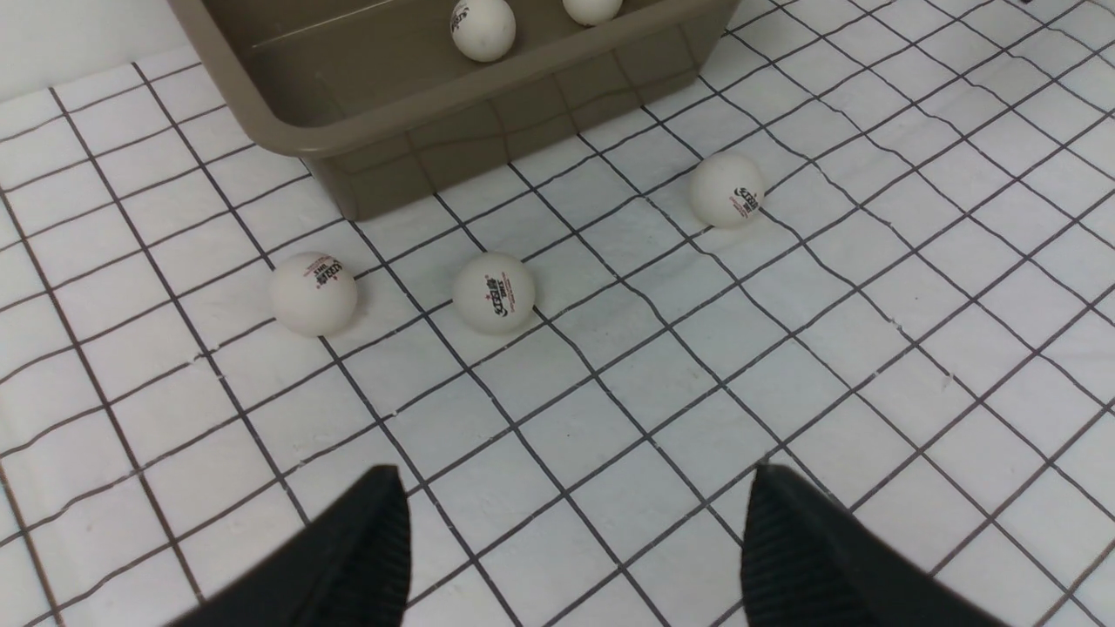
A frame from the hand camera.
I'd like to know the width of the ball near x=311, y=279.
3.8 centimetres
